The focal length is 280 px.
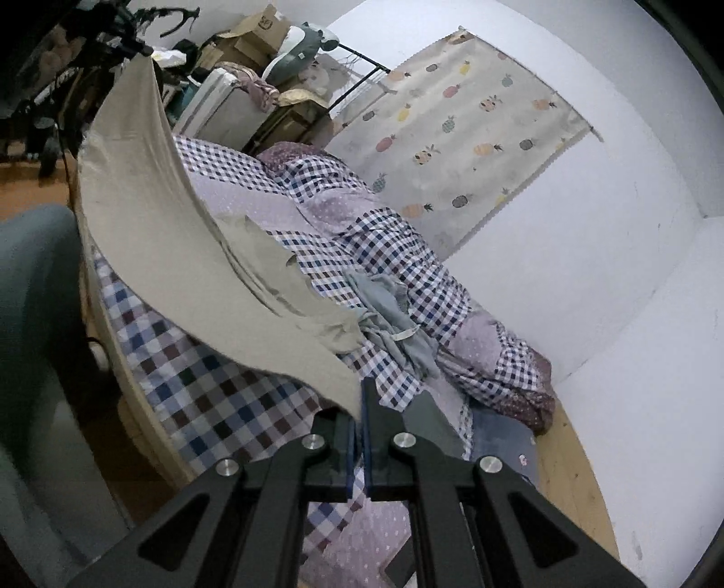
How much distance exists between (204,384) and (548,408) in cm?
133.4

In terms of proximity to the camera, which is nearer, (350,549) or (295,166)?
(350,549)

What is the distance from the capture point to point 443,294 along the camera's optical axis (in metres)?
1.161

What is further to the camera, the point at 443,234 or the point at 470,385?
the point at 443,234

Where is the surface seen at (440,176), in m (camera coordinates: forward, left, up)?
(1.447, -0.491, 0.804)

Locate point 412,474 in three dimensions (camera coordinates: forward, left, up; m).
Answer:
(0.068, -0.016, -0.046)

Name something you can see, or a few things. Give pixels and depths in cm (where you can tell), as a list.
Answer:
- crumpled grey-blue garment [389, 312]: 96.5 cm
- ridge [407, 253]: 118.5 cm
- beige garment [149, 217]
- suitcase [226, 108]: 106.0 cm

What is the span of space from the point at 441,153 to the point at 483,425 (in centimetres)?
148.6

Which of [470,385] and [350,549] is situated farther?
[470,385]

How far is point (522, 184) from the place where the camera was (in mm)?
1277

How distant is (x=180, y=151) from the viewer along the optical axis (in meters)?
0.663

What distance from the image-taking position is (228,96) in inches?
38.95

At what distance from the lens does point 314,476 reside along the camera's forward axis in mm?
69

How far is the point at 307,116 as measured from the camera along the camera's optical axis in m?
1.460

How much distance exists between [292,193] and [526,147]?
137.1cm

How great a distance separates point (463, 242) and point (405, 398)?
1.056m

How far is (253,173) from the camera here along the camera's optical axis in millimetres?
1029

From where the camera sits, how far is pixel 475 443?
3.125 feet
